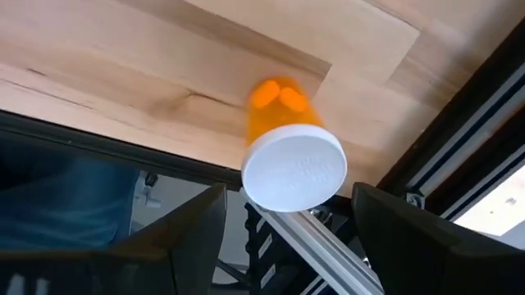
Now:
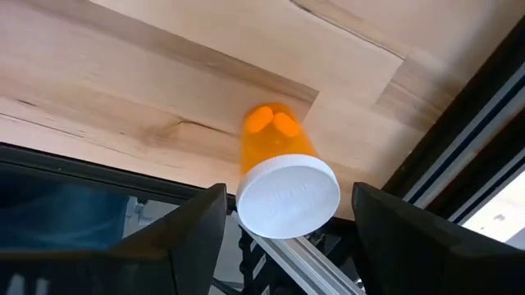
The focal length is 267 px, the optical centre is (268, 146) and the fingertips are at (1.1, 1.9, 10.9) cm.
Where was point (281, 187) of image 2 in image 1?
[287, 157]
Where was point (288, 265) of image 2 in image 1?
[295, 241]
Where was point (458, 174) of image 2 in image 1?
[471, 154]
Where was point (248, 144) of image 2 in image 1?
[255, 118]
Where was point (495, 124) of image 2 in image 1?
[514, 103]
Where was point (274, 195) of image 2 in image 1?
[279, 166]
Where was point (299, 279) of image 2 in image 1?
[306, 255]
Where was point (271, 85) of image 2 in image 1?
[282, 57]
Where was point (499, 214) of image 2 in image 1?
[510, 197]
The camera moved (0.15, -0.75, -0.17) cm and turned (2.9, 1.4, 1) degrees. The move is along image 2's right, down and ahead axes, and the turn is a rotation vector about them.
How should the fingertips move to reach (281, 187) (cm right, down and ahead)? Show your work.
Same point in image 1: (287, 157)
Lens distortion: small
Corrected for the turn = (287, 157) rotated by (-2.9, -1.4, -1) degrees = (281, 170)
Shift in y = 170 - 187 = -17 px
Pixels from centre = 170 - 146 = 24 px
Depth = (focal length · move down - pixels from centre · move ahead) / shift = (267 · (-0.75) - 24 · (-0.17)) / (-17) = (-200.25 - (-4.08)) / (-17) = -196.17 / (-17) = 11.5 cm
Right of the camera = (x - centre x) · depth / focal length = (281 - 268) · 11.5 / 267 = 0.6 cm
Down from the camera = (y - centre y) · depth / focal length = (187 - 146) · 11.5 / 267 = 1.8 cm
Offset = (right, down, depth) - fingertips = (0.6, 1.8, 11.5) - (1.1, 1.9, 10.9) = (-0.5, -0.1, 0.6) cm
If I closed now, would that point be between the fingertips? maybe
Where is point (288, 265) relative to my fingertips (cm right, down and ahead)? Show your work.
Same point in image 1: (295, 241)
Lens distortion: small
Corrected for the turn = (295, 241) rotated by (-2.9, -1.4, -1) degrees = (291, 256)
Shift in y = 256 - 265 = -9 px, too small to triangulate
Estimated depth ≈ 18.4 cm
Right of the camera = (x - centre x) · depth / focal length = (288 - 268) · 18.4 / 267 = 1.4 cm
Down from the camera = (y - centre y) · depth / focal length = (265 - 146) · 18.4 / 267 = 8.2 cm
Offset = (right, down, depth) - fingertips = (1.4, 8.2, 18.4) - (1.1, 1.9, 10.9) = (0.3, 6.3, 7.5) cm
If I closed now, would that point be between the fingertips? no
